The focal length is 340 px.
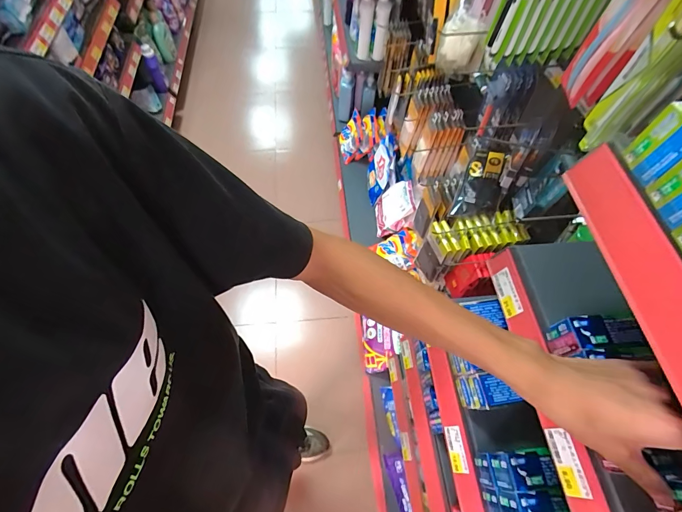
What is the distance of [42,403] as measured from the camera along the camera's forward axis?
0.514ft

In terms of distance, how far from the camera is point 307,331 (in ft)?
4.65

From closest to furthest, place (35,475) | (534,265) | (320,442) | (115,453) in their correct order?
(35,475)
(115,453)
(534,265)
(320,442)

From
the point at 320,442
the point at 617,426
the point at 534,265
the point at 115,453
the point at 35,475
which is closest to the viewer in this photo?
the point at 35,475

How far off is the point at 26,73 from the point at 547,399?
0.42m

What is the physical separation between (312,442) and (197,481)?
1024 mm

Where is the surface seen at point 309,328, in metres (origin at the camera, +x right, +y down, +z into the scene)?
(-0.135, 0.306, 1.421)

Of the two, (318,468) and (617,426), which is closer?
(617,426)

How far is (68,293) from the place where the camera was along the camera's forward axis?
171mm

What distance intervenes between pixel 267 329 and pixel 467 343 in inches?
48.38

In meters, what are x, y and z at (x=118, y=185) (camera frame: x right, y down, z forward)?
(-0.132, -0.042, 0.199)

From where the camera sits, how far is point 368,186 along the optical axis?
156.8 cm

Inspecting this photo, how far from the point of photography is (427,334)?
12.69 inches

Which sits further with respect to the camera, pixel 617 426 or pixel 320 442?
pixel 320 442

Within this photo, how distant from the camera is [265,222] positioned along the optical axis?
11.54 inches

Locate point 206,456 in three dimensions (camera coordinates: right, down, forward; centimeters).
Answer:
(-10.8, 16.2, 27.0)

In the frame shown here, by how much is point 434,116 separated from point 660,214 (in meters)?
0.88

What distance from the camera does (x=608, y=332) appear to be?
337 mm

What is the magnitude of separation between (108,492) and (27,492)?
46 millimetres

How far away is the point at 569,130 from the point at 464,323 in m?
0.55

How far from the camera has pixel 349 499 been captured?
1104mm

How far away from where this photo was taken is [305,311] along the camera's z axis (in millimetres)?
1441

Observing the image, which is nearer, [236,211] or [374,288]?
[236,211]
